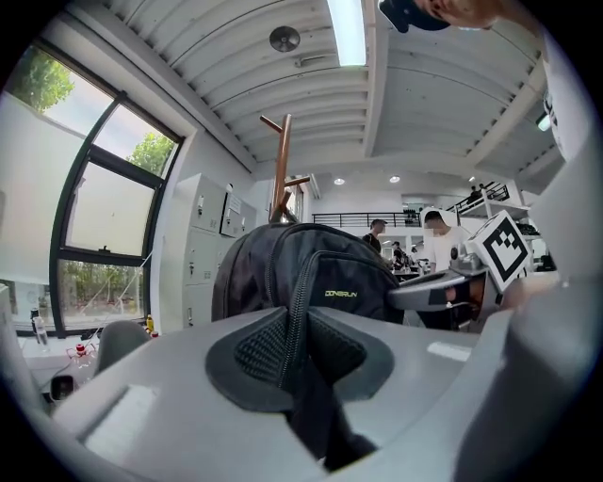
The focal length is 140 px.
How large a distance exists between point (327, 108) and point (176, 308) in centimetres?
243.7

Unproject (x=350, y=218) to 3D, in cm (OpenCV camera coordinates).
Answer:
(223.1, -87.1, 587.1)

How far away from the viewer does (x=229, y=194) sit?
4.196 feet

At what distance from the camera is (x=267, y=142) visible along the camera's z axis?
1.880 meters

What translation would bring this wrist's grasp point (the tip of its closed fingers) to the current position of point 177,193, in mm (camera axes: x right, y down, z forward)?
(-1101, -470, 926)

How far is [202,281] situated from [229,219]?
1.955ft

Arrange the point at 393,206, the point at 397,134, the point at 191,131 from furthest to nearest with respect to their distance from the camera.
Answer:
the point at 393,206 → the point at 397,134 → the point at 191,131

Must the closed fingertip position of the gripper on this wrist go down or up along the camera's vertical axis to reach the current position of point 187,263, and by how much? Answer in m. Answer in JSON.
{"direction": "down", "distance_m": 0.124}

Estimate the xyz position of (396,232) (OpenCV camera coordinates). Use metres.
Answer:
(4.707, -0.339, 6.044)

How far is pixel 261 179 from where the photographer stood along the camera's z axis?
2.417 metres

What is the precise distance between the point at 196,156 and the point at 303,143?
1472 millimetres

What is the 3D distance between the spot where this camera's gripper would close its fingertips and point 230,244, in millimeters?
1406

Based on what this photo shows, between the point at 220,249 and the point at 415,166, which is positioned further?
the point at 415,166

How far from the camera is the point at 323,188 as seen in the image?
5996 millimetres

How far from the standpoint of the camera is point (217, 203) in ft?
3.807

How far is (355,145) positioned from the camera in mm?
1830

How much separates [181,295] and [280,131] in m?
1.177

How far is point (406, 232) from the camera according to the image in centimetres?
594.2

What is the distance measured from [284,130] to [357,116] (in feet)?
5.346

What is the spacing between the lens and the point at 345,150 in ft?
6.163

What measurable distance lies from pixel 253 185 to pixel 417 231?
24.667ft

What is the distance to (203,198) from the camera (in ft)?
3.356

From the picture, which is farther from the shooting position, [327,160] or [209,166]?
[327,160]

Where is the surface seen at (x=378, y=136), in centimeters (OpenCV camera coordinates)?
(113.0, -144.3, 159.6)

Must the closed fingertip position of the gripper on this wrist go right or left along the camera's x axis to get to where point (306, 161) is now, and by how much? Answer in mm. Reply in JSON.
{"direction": "right", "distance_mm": 127}

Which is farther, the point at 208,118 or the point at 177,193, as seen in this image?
the point at 208,118

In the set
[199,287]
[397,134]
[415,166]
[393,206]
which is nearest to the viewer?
[199,287]
